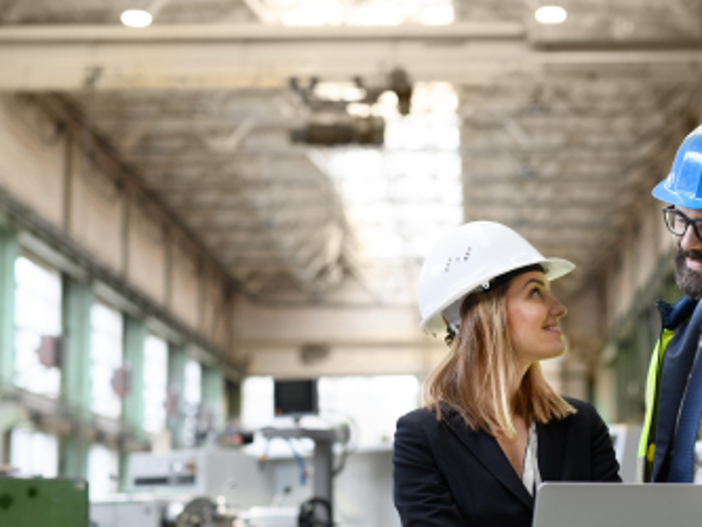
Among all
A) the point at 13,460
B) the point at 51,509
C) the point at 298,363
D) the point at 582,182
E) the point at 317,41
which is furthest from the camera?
the point at 298,363

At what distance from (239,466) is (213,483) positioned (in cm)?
20

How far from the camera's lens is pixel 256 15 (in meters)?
17.4

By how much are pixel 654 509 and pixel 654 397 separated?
858mm

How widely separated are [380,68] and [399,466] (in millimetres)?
12274

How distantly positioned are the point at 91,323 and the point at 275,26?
10.3 m

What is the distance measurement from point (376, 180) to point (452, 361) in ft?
71.3

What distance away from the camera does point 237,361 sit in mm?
34219

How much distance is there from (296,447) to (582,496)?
6.35 m

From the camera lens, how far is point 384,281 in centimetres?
3309

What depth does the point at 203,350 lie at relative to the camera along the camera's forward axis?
1244 inches

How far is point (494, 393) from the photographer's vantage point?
2.64 meters

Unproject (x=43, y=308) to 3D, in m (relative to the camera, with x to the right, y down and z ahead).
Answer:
(-4.99, 0.74, 21.91)

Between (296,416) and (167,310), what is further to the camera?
(167,310)

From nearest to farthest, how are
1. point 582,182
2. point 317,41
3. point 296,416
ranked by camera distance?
1. point 296,416
2. point 317,41
3. point 582,182

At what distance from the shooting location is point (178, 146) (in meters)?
24.1

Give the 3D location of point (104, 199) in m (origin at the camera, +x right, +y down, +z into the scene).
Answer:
(-4.48, -1.17, 24.50)

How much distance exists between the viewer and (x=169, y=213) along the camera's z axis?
28.6m

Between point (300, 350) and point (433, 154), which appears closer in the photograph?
point (433, 154)

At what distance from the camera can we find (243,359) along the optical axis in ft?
113

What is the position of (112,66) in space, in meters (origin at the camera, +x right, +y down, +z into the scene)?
(-2.66, -2.21, 15.09)

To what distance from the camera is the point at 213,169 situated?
25.1 metres

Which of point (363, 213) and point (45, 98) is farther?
point (363, 213)
